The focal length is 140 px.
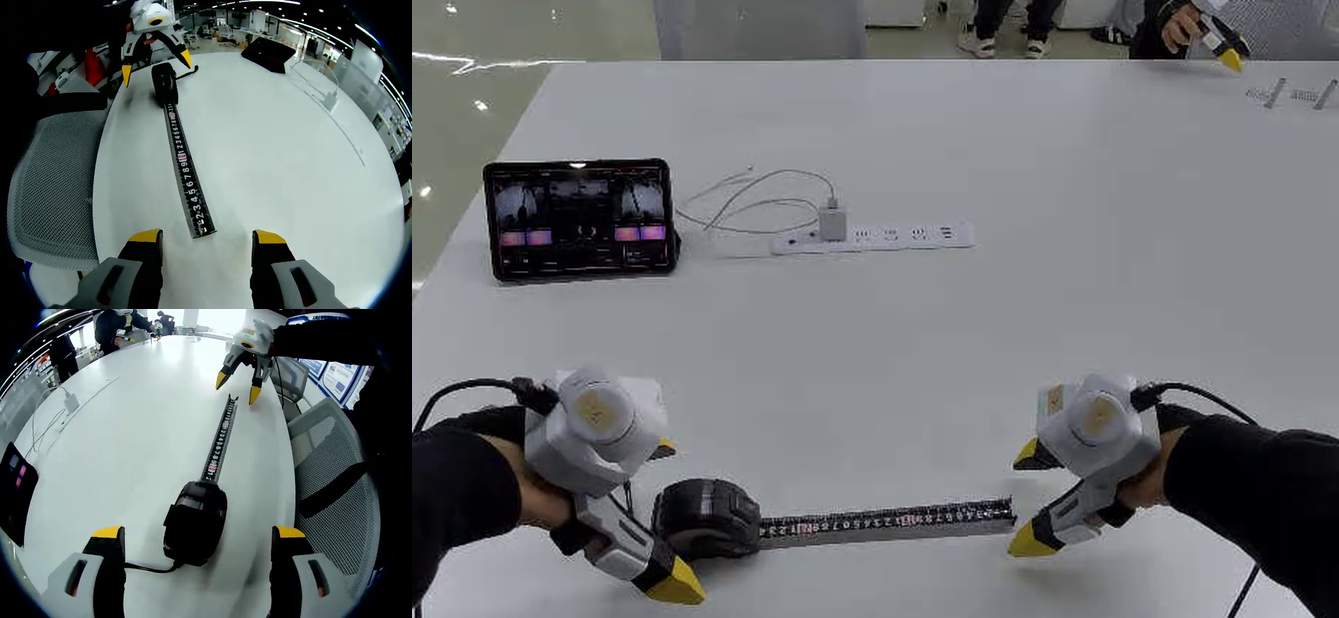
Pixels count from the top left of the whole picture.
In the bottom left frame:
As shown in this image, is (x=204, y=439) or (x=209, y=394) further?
(x=209, y=394)

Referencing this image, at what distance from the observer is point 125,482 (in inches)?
7.32

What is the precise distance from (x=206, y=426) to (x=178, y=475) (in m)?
0.119

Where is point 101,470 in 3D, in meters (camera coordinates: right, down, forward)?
(-0.174, 0.008, 0.187)

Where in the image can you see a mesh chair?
[328,521]

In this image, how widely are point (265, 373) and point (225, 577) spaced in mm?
400

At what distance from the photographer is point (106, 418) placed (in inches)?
9.81

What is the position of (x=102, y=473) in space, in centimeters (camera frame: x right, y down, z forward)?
(-17.0, 1.3, 18.6)

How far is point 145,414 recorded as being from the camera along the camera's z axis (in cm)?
26.4

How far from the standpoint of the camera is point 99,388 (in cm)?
32.1

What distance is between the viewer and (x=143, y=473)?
198 mm

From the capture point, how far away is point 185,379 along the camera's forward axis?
364 millimetres

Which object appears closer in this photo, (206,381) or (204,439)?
(204,439)

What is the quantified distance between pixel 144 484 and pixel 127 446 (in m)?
0.086

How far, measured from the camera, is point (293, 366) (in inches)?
41.36

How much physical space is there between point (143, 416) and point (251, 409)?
26.4 cm

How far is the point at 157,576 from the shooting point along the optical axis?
4.97 inches

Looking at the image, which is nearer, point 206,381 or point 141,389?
point 141,389
